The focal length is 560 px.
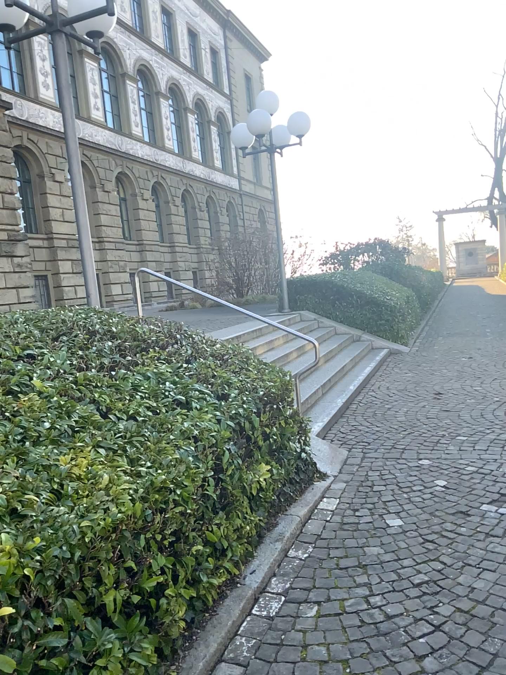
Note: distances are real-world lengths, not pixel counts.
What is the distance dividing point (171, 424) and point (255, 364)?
1457mm

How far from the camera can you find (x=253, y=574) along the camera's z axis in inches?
116

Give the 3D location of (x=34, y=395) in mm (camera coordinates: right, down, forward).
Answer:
(-993, 298, 2553)

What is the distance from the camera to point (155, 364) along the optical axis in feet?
11.6

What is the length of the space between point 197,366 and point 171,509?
1457 millimetres

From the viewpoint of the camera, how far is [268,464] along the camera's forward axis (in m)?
3.54

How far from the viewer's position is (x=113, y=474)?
2.28 meters

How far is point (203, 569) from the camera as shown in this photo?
8.52ft

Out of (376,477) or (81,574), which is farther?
(376,477)

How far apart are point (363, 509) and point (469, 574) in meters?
0.99

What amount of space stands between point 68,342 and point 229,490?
1.29 m

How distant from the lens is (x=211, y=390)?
11.7 ft

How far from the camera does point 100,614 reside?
198 centimetres

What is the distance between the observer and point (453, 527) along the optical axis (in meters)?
3.38

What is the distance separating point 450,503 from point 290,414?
1.26 meters

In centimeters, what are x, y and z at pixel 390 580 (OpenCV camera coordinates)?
(71, 128, 286)

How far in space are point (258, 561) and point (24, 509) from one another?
1.58 meters

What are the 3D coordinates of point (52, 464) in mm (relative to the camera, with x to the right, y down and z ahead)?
(-769, 517, 2160)

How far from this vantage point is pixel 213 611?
262cm
